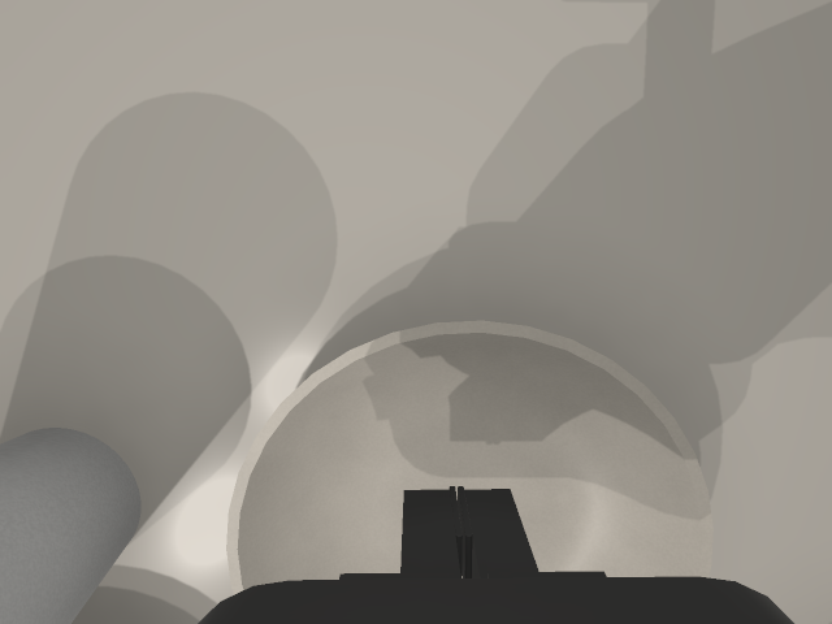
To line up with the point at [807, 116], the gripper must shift right.
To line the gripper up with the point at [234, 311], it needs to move six centimetres left.
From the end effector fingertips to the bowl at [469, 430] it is three centimetres.
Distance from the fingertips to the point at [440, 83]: eleven centimetres.
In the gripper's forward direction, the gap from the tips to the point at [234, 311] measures three centimetres.
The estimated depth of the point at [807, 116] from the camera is fourteen centimetres.
